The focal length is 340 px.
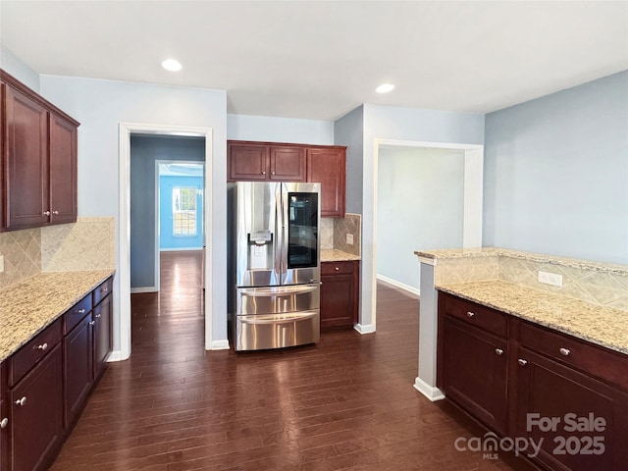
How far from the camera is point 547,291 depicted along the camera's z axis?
2.46 m

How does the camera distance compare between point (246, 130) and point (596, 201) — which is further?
point (246, 130)

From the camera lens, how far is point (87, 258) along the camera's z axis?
3188 mm

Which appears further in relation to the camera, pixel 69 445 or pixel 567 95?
pixel 567 95

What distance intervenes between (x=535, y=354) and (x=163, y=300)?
5.20 meters

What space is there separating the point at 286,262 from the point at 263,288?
1.16 ft

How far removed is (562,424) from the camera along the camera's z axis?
5.78ft

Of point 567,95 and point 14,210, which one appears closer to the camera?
point 14,210

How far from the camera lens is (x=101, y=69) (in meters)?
2.92

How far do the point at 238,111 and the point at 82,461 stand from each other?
368 centimetres

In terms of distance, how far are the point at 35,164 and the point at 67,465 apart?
6.23ft

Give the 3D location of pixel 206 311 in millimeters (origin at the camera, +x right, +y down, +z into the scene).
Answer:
(-1117, 791, 3580)

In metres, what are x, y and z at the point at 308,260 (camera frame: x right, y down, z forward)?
(-0.06, 0.27, 3.71)

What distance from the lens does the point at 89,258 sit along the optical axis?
126 inches

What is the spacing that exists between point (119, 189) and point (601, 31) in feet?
12.9

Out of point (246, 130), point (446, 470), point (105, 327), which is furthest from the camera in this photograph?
point (246, 130)

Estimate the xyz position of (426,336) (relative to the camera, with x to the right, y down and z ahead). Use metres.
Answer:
(0.91, 0.81, 2.79)

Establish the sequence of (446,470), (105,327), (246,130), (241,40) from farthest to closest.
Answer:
(246,130) > (105,327) > (241,40) > (446,470)

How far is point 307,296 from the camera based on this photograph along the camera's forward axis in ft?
12.1

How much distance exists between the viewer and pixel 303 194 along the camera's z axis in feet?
12.0

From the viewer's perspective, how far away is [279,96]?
12.1 feet

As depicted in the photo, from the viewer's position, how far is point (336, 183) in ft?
14.6

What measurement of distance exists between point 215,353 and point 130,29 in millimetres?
2855
